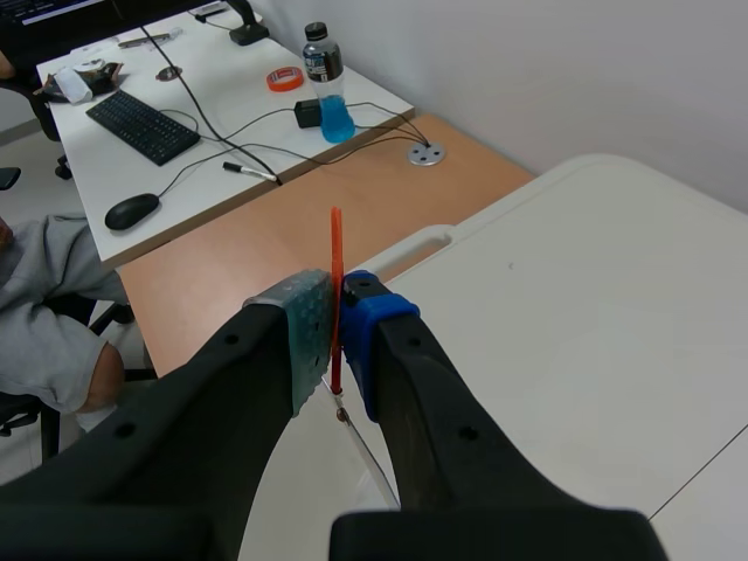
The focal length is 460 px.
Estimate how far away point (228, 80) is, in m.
1.19
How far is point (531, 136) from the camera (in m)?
0.78
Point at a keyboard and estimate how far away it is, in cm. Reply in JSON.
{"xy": [136, 123], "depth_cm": 108.2}
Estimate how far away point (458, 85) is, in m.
0.86
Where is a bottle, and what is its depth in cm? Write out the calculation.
Pixel: (323, 61)
Opposite edges: (314, 22), (342, 142)
Size in the image = √((342 − 314)² + (142 − 22)²) = 123 px
Real size ≈ 22.7 cm
Depth = focal length × real size ÷ size in the image = 460 × 22.7 ÷ 123 = 84.9 cm
